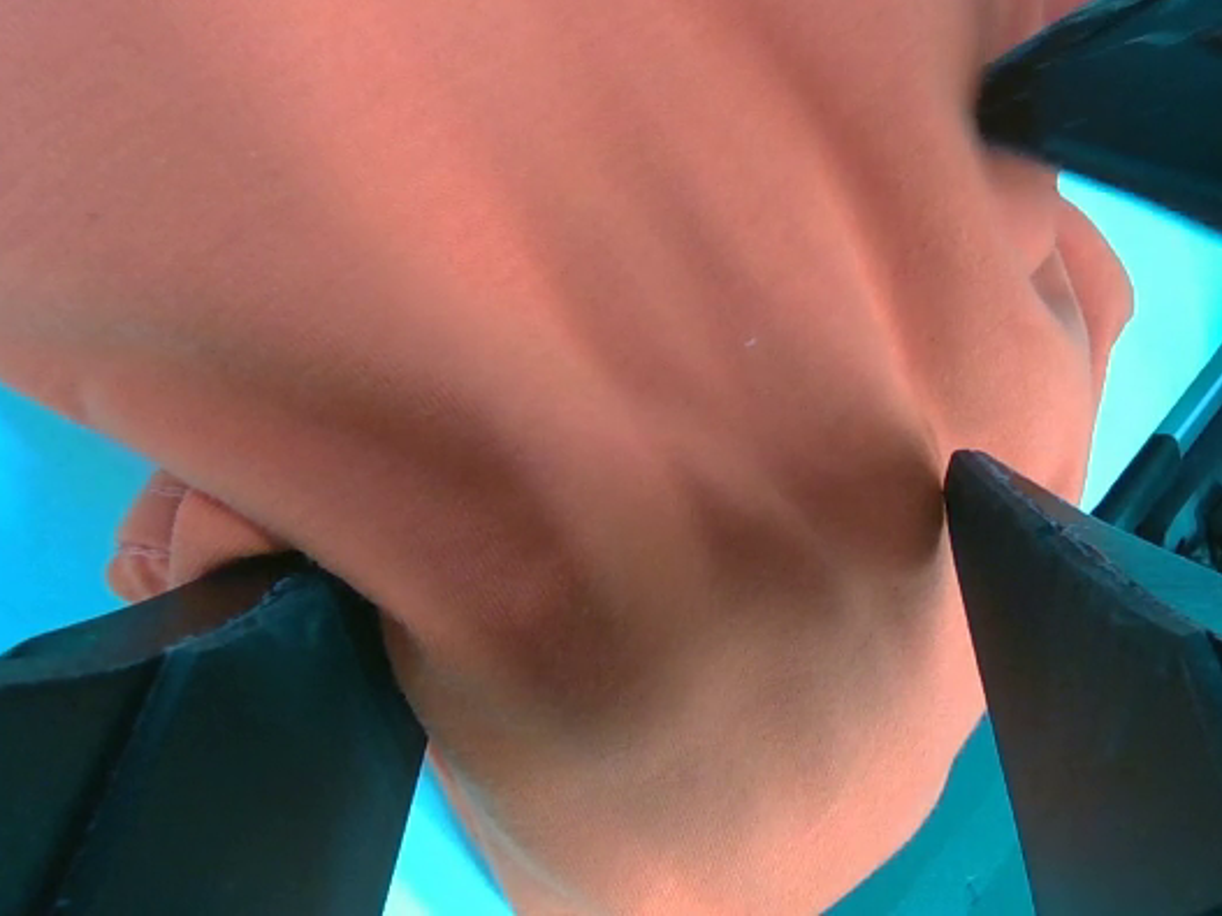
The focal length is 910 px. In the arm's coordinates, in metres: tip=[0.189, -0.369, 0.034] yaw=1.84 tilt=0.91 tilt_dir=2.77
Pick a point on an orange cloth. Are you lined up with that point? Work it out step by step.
Orange cloth: pixel (492, 186)
Going straight down, the gripper lands at: (703, 474)
Error right in the image ≈ -0.041 m
Error up in the image ≈ 0.047 m
Image right, in the arm's axes = (cos(yaw), sin(yaw)) = (cos(1.84), sin(1.84)) = (-0.266, 0.964)
Image up, in the arm's axes = (-sin(yaw), cos(yaw)) = (-0.964, -0.266)
Move = error right × image right + error up × image up = -0.041 × (-0.266, 0.964) + 0.047 × (-0.964, -0.266) = (-0.034, -0.052) m
Target = tip + move = (0.189, -0.369) + (-0.034, -0.052) = (0.155, -0.421) m
Distance to move = √((-0.034)² + (-0.052)²) = 0.062 m
Lined up (within 0.02 m)? 0.062 ≥ 0.02, so no
